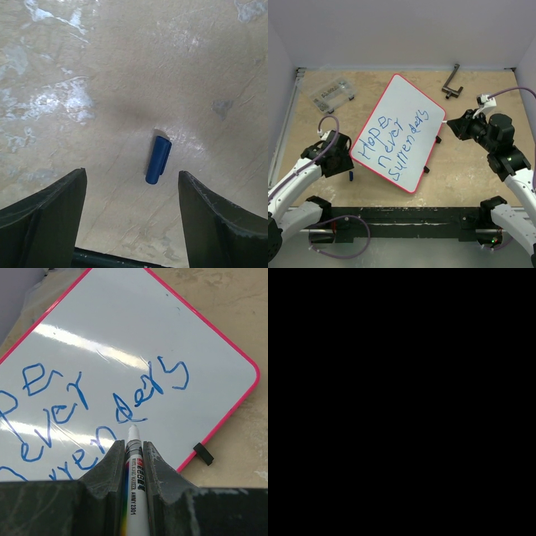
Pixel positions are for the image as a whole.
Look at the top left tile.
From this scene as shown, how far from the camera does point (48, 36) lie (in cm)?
16.4

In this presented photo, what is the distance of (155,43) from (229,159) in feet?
0.379

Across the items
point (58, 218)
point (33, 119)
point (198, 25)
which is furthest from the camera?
point (33, 119)

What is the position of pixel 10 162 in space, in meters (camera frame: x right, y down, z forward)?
(-0.102, 0.023, 0.201)

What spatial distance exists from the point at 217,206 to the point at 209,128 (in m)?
0.112

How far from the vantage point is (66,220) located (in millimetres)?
112

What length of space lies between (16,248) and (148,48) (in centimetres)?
14.2

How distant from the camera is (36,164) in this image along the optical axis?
0.662ft

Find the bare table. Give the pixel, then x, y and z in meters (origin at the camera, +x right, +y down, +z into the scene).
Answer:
(267, 84), at (0.102, -0.038, 0.179)

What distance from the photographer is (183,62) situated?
0.172m

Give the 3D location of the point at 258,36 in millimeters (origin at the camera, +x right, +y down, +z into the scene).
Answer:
(88, -69, 165)

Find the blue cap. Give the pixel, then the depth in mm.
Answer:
(158,159), 195 mm

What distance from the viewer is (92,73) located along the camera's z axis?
0.174 m

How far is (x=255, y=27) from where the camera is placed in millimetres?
163

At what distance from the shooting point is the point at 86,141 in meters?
0.195

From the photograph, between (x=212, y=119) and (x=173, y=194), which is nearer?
(x=212, y=119)

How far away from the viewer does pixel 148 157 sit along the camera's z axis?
0.660 ft

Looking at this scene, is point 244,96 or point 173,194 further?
point 173,194
